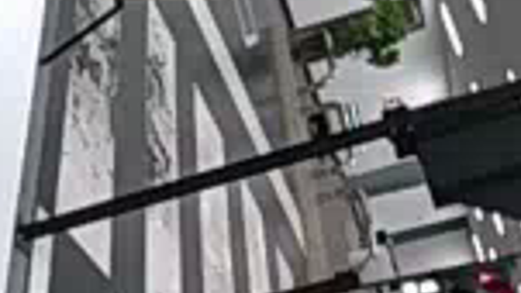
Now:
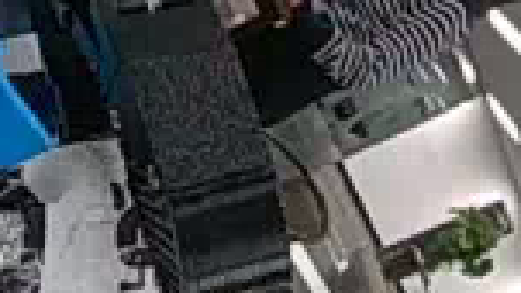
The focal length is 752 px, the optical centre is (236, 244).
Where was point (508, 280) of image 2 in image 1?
[412, 75]
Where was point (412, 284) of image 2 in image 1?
[318, 68]
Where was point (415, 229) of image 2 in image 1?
[330, 13]
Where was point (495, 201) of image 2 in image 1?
out of view
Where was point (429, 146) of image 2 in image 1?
out of view
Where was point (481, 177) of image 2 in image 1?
out of view
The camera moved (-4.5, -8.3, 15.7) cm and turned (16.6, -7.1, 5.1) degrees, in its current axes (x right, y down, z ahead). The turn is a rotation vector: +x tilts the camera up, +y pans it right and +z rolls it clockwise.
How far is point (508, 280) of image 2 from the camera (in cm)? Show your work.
Same point in image 1: (412, 75)
Lens distortion: small
Without the rotation = (412, 75) rotated by (-16.6, 7.1, -5.1) degrees = (502, 274)
Shift in x = 502 - 508 = -6 px, too small to triangulate
Depth: about 666.3 cm
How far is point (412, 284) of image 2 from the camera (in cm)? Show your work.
Same point in image 1: (318, 68)
Lens distortion: small
Without the rotation = (318, 68) rotated by (-16.6, 7.1, -5.1) degrees = (405, 277)
Shift in x = 405 - 412 = -7 px, too small to triangulate
Depth: about 682.9 cm
